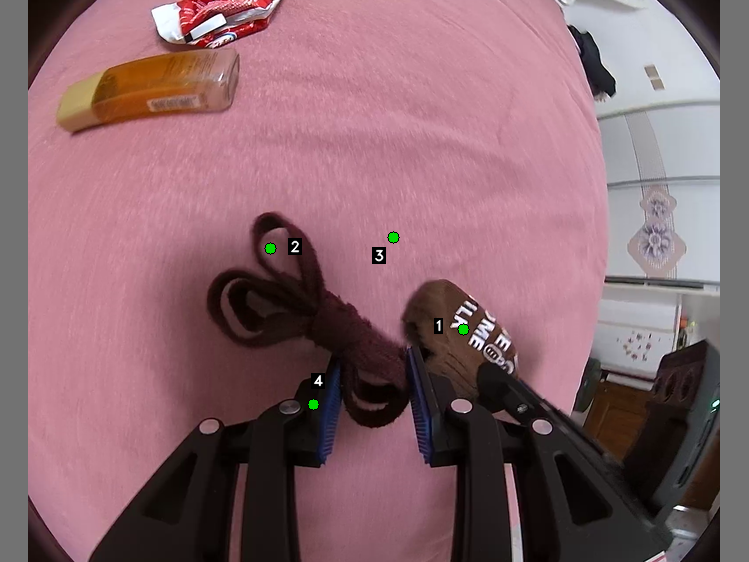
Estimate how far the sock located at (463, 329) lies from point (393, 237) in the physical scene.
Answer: 60 mm
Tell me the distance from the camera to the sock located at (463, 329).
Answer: The camera is 136 mm from the sock located at (463, 329).
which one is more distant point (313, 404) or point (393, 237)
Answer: Point (393, 237).
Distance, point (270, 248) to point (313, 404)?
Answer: About 65 mm, straight-line.
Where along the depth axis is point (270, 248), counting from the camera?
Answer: Close to 107 mm.
